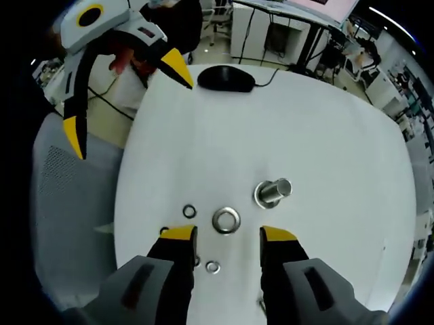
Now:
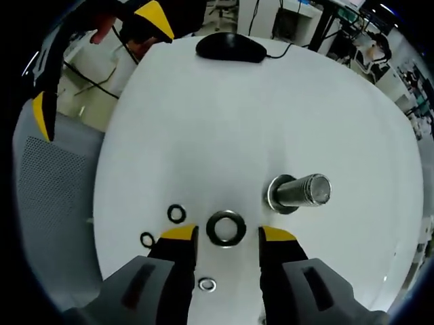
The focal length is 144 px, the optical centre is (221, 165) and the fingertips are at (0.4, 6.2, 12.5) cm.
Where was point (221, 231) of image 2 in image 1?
[223, 222]
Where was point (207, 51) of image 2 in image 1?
[206, 82]
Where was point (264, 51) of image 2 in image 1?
[253, 81]
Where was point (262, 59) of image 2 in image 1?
[251, 88]
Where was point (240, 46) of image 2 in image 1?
[233, 78]
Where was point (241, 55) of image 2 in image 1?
[233, 86]
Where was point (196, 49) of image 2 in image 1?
[198, 80]
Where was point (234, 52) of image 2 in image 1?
[228, 84]
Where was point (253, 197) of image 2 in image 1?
[244, 197]
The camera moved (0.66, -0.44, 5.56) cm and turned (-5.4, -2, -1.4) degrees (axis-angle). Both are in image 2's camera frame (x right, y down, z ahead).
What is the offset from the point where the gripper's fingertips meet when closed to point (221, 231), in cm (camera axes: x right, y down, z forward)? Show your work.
Match in image 1: (223, 222)
Lens distortion: small
Without the rotation = (223, 222) rotated by (5.4, 2, 1.4) degrees = (227, 207)
Parallax in y = 207 − 231 = -24 px
Pixels from centre = 207 − 165 = 42 px
Depth = (focal length × move down − pixels from centre × move ahead) ÷ parallax = (144 × (-0.44) − 42 × 5.56) ÷ (-24) = (-63.36 − 233.52) ÷ (-24) = -296.88 ÷ (-24) = 12.4 cm
Right of the camera ≈ 0.0 cm
Down from the camera ≈ 6.1 cm
Offset = (right, down, depth) − fingertips = (0.0, 6.1, 12.4) − (0.4, 6.2, 12.5) = (-0.4, -0.1, -0.1) cm
Between the fingers? yes
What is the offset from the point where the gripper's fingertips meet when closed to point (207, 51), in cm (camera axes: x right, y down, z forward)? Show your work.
Match in image 1: (206, 82)
Lens distortion: too large to triangulate
Depth by eye ≈ 16.7 cm
Right of the camera ≈ -2.2 cm
Down from the camera ≈ -17.5 cm
Offset = (right, down, depth) − fingertips = (-2.2, -17.5, 16.7) − (0.4, 6.2, 12.5) = (-2.6, -23.7, 4.2) cm
Between the fingers? no
